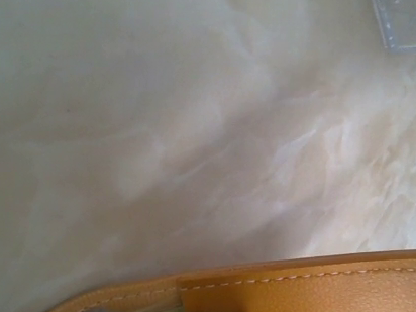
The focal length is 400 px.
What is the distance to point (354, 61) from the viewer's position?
0.136m

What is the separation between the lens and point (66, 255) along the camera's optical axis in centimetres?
8.1

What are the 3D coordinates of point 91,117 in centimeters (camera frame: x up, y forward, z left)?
(0.7, 7.9, 2.3)

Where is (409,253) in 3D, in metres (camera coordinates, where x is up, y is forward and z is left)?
(-0.021, 0.084, -0.044)

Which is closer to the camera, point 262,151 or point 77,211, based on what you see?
point 77,211

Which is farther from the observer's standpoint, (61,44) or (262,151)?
(262,151)

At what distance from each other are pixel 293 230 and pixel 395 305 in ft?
0.172

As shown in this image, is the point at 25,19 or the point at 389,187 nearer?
the point at 25,19

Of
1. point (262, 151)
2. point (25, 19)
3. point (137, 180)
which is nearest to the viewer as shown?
point (25, 19)

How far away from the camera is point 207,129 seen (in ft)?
0.326

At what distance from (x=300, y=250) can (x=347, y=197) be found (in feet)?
0.105

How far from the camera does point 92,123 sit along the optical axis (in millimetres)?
79

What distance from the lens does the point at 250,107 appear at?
10.8 cm

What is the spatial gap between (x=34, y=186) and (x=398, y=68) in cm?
14.2

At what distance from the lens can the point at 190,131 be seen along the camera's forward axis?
0.096 metres

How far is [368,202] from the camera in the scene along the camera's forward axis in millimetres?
170

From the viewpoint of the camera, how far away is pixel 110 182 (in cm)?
8.5

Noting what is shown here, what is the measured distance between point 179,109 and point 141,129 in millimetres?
11

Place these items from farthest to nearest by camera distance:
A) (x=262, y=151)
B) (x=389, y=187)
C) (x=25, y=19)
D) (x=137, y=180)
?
(x=389, y=187), (x=262, y=151), (x=137, y=180), (x=25, y=19)

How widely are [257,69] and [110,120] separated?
4.4 cm

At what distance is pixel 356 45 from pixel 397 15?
26mm

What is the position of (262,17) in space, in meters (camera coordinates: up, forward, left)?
(0.035, 0.103, -0.014)

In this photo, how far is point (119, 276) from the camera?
0.092 m
